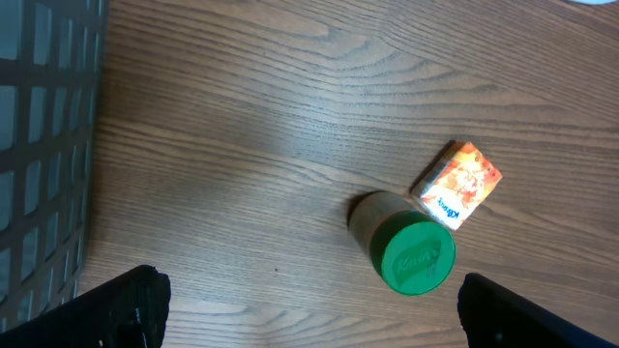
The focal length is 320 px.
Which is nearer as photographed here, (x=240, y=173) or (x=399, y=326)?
(x=240, y=173)

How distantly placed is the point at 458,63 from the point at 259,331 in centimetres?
34.4

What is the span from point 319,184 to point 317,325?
0.533 feet

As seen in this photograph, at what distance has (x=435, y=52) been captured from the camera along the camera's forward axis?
301 millimetres

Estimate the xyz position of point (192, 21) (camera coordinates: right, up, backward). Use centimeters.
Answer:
(-9.7, 12.6, -25.7)

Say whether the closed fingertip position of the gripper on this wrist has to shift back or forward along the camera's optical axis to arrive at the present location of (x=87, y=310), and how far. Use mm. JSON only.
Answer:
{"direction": "back", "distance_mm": 28}

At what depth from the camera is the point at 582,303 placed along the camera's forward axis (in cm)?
41.8

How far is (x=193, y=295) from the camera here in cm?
31.2

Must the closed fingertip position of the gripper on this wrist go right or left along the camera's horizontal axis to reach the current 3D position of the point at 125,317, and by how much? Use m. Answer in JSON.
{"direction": "left", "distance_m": 0.047}

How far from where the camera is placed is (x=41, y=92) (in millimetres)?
148

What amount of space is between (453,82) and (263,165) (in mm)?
204

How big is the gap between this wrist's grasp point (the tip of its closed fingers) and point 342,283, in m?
0.262

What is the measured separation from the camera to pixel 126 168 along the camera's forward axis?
27.3 centimetres

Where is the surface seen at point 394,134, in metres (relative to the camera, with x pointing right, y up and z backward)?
(0.082, 0.040, -0.312)

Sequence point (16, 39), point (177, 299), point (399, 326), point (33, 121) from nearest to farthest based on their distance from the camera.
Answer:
point (16, 39) → point (33, 121) → point (177, 299) → point (399, 326)

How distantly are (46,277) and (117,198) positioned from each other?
10.2cm

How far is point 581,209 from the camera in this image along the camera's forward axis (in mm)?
380

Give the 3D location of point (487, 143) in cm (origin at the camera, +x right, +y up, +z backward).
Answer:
(18.9, 3.4, -33.4)

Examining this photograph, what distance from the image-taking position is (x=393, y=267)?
0.812ft

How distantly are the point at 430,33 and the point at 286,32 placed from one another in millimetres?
137

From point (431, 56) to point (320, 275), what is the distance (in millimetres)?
247

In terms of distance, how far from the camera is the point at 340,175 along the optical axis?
311mm

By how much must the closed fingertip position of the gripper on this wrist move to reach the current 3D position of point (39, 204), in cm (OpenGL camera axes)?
(-14.1, 1.8, -6.8)

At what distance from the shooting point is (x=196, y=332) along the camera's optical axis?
0.322 m

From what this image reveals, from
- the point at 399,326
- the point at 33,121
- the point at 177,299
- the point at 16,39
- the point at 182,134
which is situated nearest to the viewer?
the point at 16,39

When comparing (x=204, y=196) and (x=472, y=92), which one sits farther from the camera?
(x=472, y=92)

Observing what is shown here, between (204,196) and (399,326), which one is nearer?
(204,196)
